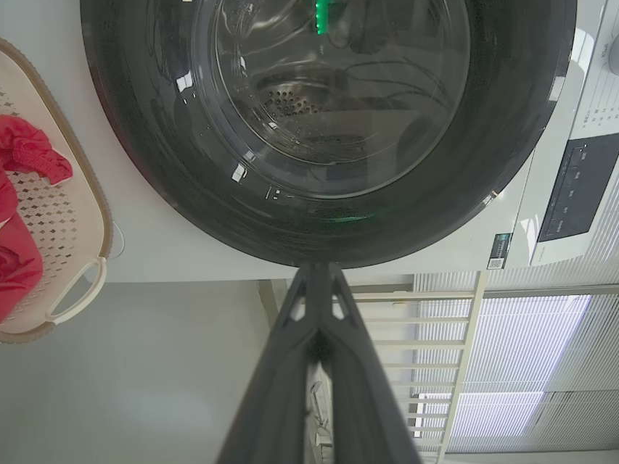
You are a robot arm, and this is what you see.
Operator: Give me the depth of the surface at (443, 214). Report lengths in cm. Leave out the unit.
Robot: 46.2
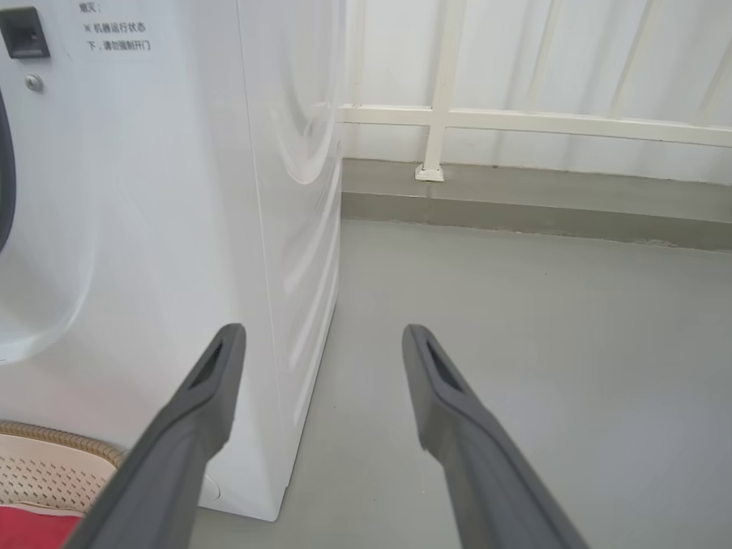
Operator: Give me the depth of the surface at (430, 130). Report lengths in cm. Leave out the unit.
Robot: 109.8
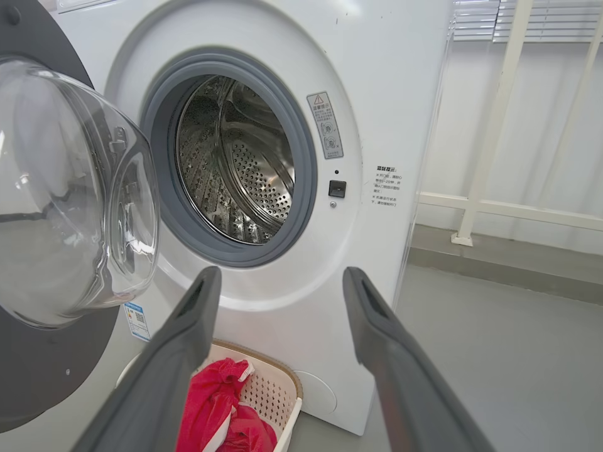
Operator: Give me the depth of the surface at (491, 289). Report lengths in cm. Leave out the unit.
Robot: 112.9
